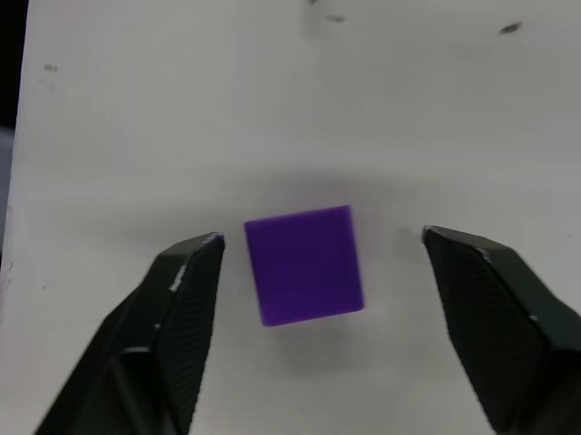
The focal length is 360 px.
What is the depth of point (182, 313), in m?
0.066
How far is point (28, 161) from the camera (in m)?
0.115
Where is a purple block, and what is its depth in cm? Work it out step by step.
Position in the image: (303, 254)
Opposite edges: (297, 214), (314, 318)
Span in the image = sqrt((314 - 297)**2 + (318 - 214)**2) = 105 px
True span ~ 2.8 cm
Distance from the camera = focal length * true span / span in the image = 360 * 2.8 / 105 = 9.6 cm
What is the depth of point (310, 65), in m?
0.119
